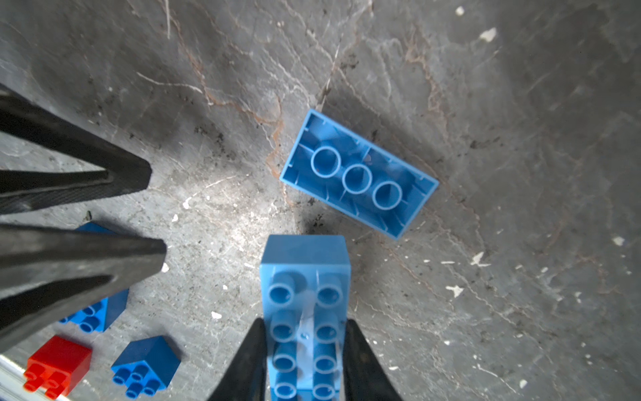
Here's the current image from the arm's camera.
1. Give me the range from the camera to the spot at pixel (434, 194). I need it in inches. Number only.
4.9
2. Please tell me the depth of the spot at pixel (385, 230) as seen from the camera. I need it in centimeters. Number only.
10.7
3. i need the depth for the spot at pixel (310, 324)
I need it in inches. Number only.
3.5
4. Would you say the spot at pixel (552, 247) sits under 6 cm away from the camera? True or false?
False
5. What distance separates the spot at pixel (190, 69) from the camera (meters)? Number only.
0.107
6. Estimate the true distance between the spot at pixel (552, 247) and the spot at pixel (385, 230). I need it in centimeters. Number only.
11.1
